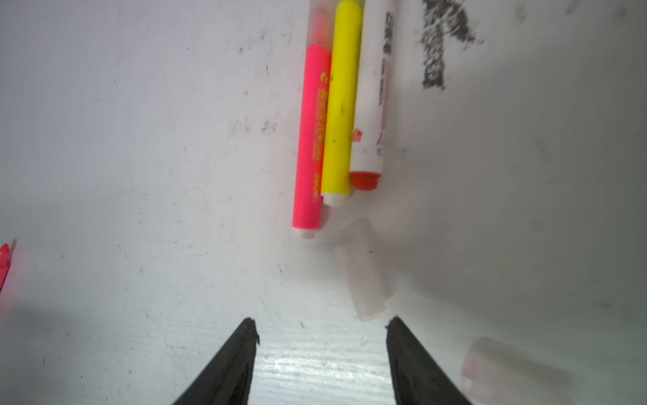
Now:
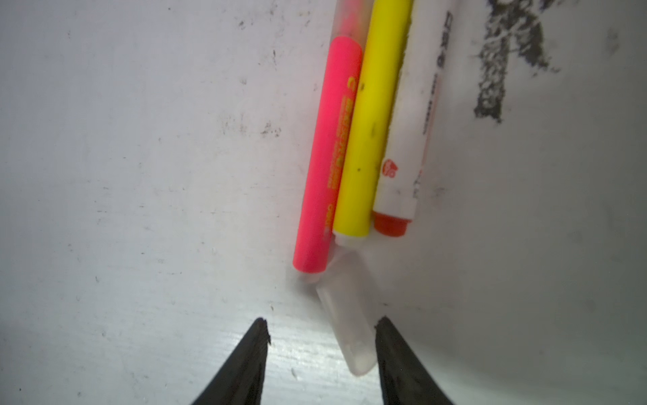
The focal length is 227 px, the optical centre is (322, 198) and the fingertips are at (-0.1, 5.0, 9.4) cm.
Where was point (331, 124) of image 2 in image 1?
[311, 110]
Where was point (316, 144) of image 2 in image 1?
[302, 128]
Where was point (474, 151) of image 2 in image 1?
[427, 114]
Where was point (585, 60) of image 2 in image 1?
[502, 30]
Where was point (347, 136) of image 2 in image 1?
[325, 118]
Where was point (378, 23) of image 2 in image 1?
[338, 30]
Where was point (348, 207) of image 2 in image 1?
[329, 170]
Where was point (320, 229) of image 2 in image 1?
[311, 193]
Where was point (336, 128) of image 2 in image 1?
[315, 113]
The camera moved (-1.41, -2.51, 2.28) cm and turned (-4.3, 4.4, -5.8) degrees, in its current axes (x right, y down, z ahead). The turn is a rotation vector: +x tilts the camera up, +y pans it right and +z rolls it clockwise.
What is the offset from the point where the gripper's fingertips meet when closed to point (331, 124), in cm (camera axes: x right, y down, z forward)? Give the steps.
In image 1: (311, 110)
Lens distortion: small
With the camera's turn undone = (311, 110) rotated by (4.3, -4.4, 5.8) degrees = (303, 88)
Disparity in y = 88 − 124 = -36 px
Pixels from centre = 88 − 198 = -110 px
Depth = (focal length × move down − pixels from centre × move ahead) / disparity = (227 × (-2.51) − (-110) × 2.28) / (-36) = (-569.77 − (-250.8)) / (-36) = -318.97 / (-36) = 8.9 cm
Right of the camera ≈ 0.3 cm
Down from the camera ≈ -2.7 cm
From the fingertips = (right, down, depth) − fingertips = (0.3, -2.7, 8.9) − (-0.1, 5.0, 9.4) = (0.4, -7.7, -0.5) cm
Between the fingers? no
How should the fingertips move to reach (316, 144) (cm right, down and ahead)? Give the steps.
In image 1: (302, 128)
Lens distortion: small, but non-square pixels can throw off triangulation
Estimated depth ≈ 9.8 cm
Right of the camera = (x − centre x) × depth / focal length = (316 − 322) × 9.8 / 227 = -0.3 cm
Down from the camera = (y − centre y) × depth / focal length = (144 − 198) × 9.8 / 227 = -2.3 cm
From the fingertips = (right, down, depth) − fingertips = (-0.3, -2.3, 9.8) − (-0.1, 5.0, 9.4) = (-0.2, -7.3, 0.4) cm
Between the fingers? no
